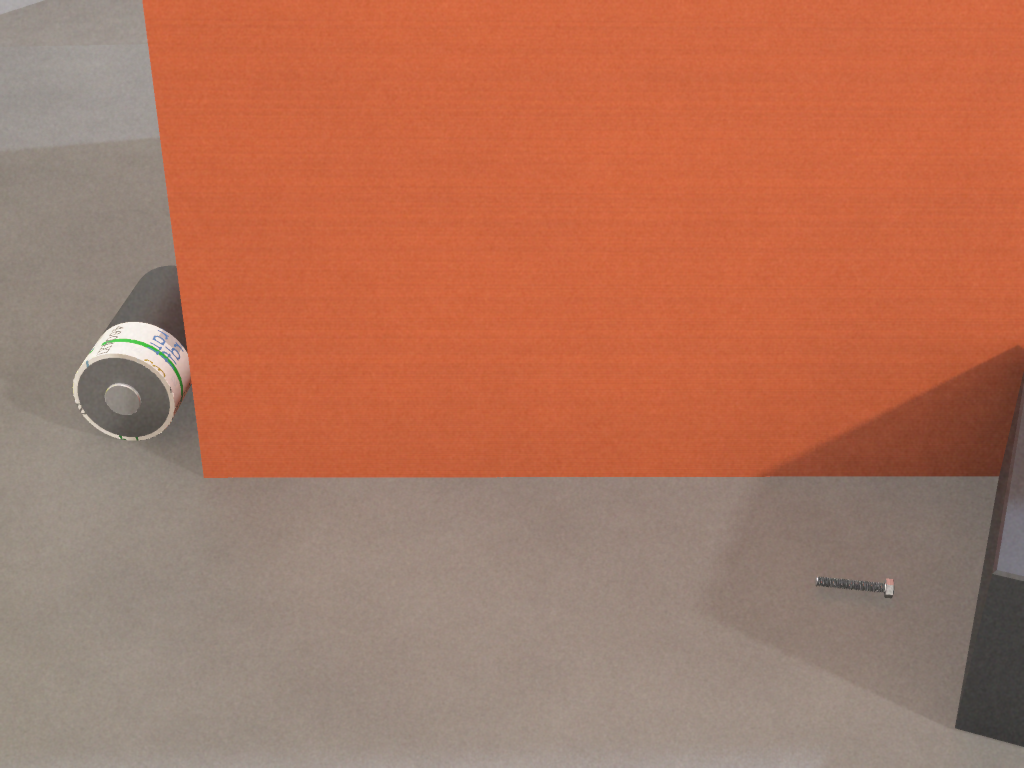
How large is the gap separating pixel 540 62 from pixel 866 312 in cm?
12.2

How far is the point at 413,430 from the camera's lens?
0.428 m

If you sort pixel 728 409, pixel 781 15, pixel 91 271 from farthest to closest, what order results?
1. pixel 91 271
2. pixel 728 409
3. pixel 781 15

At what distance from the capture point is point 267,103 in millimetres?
372

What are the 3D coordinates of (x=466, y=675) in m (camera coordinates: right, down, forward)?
(-0.012, 0.075, 0.362)

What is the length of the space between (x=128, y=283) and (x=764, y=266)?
0.265 m

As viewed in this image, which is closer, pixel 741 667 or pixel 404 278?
pixel 741 667

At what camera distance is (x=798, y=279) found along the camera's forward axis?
40.3 cm

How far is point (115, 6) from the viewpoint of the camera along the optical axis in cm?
382.4

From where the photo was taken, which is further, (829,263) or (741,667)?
(829,263)

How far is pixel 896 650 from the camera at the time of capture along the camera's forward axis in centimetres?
37.2

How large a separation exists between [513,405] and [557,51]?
11.0 centimetres

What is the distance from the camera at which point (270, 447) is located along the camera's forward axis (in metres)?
0.430

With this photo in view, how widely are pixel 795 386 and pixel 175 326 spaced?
0.655ft

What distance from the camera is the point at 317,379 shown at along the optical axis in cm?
41.8

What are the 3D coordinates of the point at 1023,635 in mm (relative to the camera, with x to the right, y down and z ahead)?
(119, 59, 326)

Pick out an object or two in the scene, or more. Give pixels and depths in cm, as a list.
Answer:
- bolt (858,585): 39.0 cm

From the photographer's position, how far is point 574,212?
391 mm
